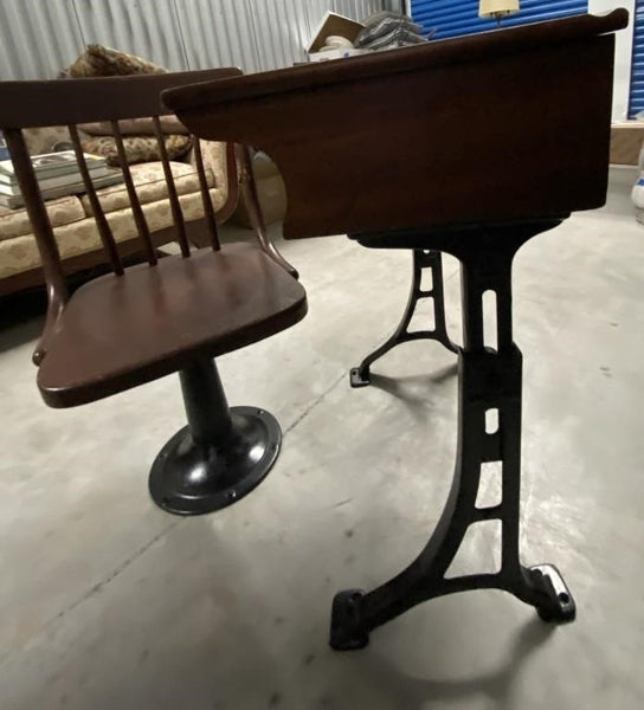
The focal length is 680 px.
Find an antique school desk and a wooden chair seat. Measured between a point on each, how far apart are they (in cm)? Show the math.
Antique school desk: at (457, 199), depth ≈ 81.2 cm
Wooden chair seat: at (166, 320), depth ≈ 104.3 cm
Difference across the image ≈ 42.3 cm
Depth difference = 104.3 - 81.2 = 23.1 cm
Straight-line distance = √(difference across the image² + depth difference²) = √(42.3² + 23.1²) = 48.2 cm
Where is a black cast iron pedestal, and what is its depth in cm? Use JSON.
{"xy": [472, 445], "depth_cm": 94.7}
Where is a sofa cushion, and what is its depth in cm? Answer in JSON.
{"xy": [148, 186], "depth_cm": 213.0}
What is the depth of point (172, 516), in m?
1.274
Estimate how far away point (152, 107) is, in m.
1.255
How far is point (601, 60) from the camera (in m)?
0.756
